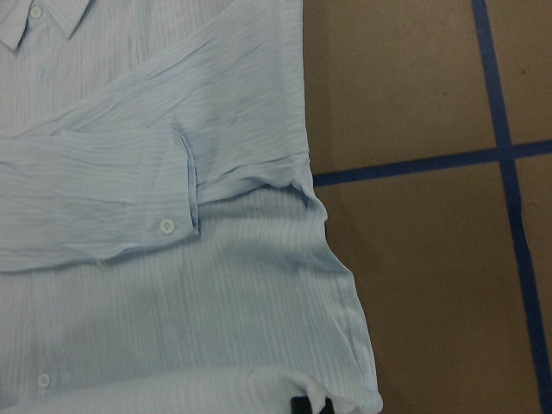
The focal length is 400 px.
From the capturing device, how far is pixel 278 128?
1.044ft

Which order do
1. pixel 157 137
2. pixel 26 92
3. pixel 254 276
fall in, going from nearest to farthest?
pixel 254 276, pixel 157 137, pixel 26 92

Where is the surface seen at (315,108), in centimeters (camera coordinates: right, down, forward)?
(3.1, -8.0, 32.8)

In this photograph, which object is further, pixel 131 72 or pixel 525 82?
pixel 131 72

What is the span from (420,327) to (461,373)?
39 millimetres

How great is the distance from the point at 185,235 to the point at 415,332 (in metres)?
0.196

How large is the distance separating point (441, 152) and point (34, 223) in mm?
368

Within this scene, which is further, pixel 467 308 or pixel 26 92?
pixel 26 92

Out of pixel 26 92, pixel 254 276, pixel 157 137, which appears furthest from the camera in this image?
pixel 26 92

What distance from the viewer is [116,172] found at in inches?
14.32

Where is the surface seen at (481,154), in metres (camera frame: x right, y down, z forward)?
(0.149, -0.037, 0.290)

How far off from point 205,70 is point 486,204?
25.5 centimetres

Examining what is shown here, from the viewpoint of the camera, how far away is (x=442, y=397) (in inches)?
10.88

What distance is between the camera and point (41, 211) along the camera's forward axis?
0.380 meters

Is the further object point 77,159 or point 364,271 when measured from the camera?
point 77,159

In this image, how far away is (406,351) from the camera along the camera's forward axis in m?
0.286

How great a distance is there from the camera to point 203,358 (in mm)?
324

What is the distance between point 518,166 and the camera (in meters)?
0.282

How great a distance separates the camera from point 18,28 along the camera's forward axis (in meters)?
0.418

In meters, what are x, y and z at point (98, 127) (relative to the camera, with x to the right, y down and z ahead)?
(-0.169, -0.075, 0.378)

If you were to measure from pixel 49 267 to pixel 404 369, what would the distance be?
322 mm

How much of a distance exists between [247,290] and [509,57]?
26.5cm

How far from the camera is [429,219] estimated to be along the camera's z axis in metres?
0.293
